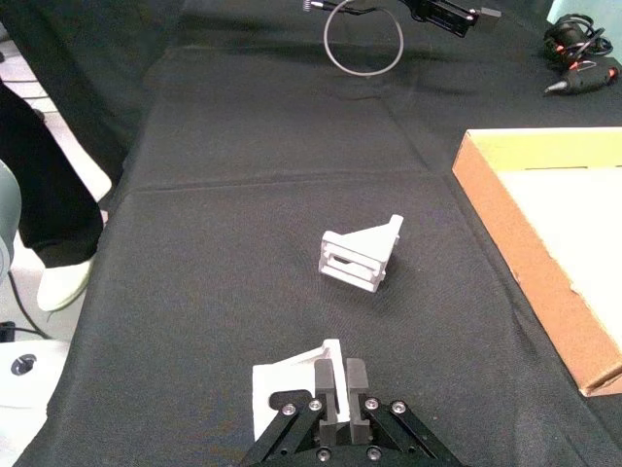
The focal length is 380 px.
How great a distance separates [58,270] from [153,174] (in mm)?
963

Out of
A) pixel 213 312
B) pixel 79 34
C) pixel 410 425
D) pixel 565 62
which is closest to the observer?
pixel 410 425

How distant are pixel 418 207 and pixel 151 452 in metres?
0.234

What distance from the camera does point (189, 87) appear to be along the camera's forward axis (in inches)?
15.96

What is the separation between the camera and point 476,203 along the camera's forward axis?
296 mm

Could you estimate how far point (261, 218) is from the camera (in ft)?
0.924

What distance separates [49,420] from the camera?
184 millimetres

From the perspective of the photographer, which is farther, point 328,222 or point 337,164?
point 337,164

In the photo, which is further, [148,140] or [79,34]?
[79,34]

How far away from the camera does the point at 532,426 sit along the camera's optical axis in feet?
0.629

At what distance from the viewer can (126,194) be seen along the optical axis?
0.292 metres

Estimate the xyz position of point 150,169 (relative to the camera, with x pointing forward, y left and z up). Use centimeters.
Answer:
(31.2, 13.1, 5.3)

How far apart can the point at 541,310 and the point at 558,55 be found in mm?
408

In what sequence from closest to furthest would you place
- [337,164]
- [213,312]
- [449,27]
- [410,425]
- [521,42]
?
[410,425] → [213,312] → [337,164] → [449,27] → [521,42]

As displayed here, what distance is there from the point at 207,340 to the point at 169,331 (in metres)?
0.023

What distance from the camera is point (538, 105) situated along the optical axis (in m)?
0.426

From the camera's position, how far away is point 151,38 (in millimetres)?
871

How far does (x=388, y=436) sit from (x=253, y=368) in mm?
100

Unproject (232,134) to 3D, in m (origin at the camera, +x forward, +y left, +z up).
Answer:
(0.351, 0.071, 0.092)

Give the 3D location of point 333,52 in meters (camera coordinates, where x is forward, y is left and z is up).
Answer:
(0.483, -0.030, 0.231)

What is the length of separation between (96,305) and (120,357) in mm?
40

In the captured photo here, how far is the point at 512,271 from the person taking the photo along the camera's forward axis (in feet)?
0.841

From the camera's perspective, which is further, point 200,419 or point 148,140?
point 148,140
